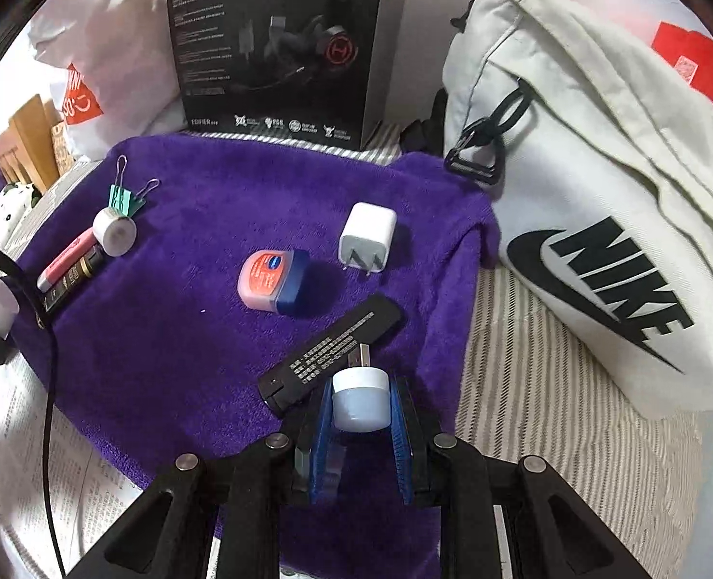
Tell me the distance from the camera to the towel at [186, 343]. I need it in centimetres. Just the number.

13.9

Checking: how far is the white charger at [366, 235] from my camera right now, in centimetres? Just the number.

15.6

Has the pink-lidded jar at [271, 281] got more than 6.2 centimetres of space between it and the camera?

Yes

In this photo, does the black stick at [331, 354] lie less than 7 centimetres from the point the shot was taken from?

No

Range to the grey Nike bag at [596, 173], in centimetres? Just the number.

10.2

